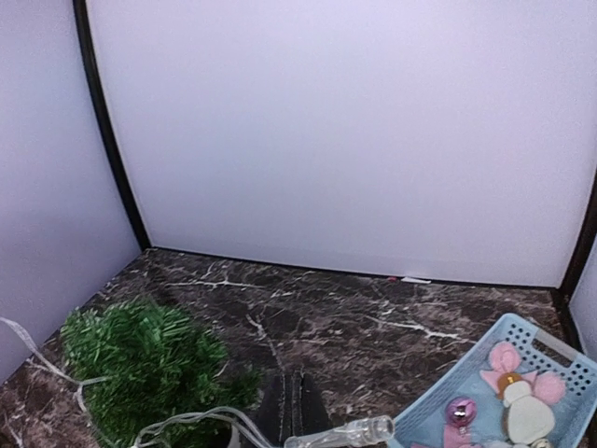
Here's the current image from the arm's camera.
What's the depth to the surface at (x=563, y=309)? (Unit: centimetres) 50.0 cm
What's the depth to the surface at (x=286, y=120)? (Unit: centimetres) 62.4 cm
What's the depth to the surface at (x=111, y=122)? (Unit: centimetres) 80.1 cm
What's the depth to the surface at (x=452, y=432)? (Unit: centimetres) 34.0 cm
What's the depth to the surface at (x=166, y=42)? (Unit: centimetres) 62.0 cm
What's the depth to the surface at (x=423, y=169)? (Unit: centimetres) 56.9 cm
